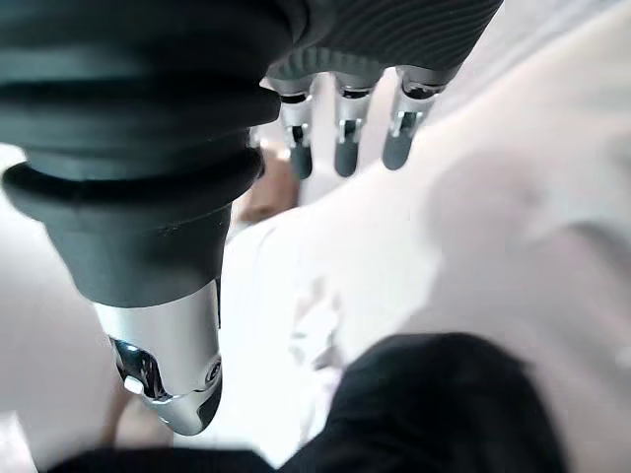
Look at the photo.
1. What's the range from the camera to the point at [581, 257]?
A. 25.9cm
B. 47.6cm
A.
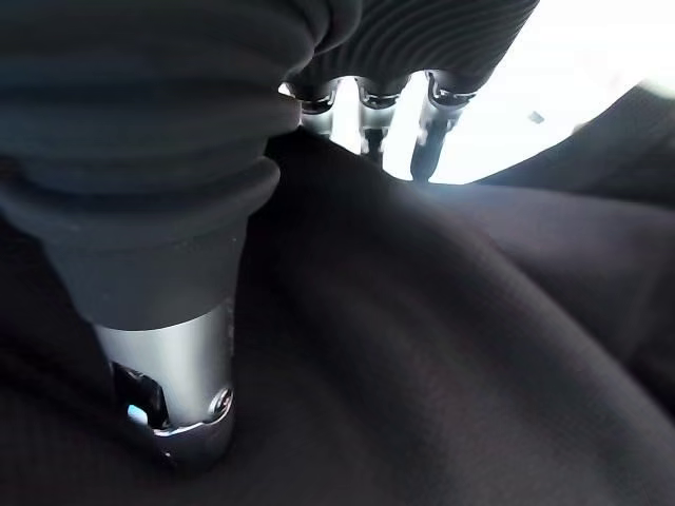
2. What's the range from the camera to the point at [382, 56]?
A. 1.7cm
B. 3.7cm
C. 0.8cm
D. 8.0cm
D.
